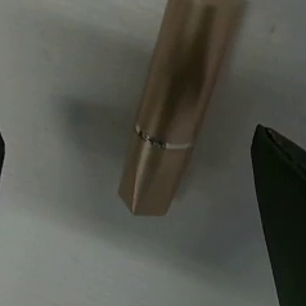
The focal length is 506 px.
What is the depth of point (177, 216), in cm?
19.1
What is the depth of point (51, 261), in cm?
21.8
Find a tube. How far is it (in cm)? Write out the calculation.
Position in the image: (174, 98)
Opposite edges: (143, 90), (206, 108)
Span in pixels = sqrt((206 - 143)^2 + (108 - 90)^2) = 66 px
True span: about 2.0 cm
Distance = focal length * true span / span in pixels = 506 * 2.0 / 66 = 15.3 cm
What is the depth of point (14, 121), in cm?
19.1
